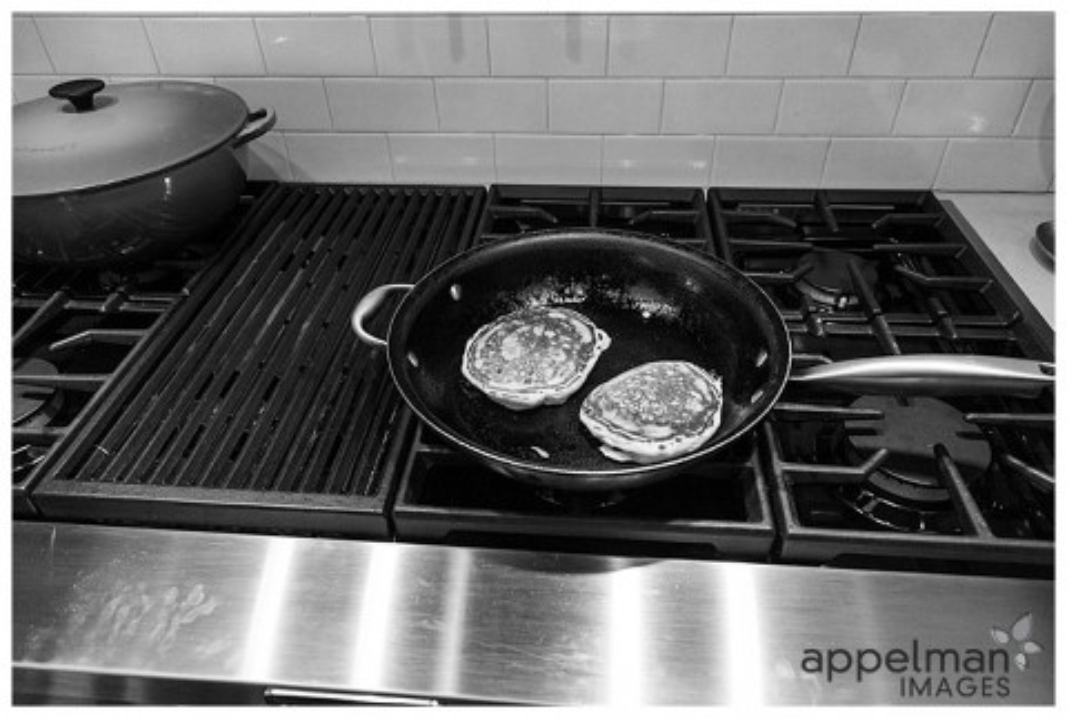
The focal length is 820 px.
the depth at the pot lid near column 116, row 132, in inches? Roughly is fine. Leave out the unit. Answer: 30
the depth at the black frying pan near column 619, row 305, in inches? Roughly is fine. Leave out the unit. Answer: 30
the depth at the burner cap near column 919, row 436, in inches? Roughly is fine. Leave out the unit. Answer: 25
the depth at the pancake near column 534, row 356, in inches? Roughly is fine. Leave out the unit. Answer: 27
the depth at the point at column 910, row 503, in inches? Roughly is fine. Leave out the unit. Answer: 24
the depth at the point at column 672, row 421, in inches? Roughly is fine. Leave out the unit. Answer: 25
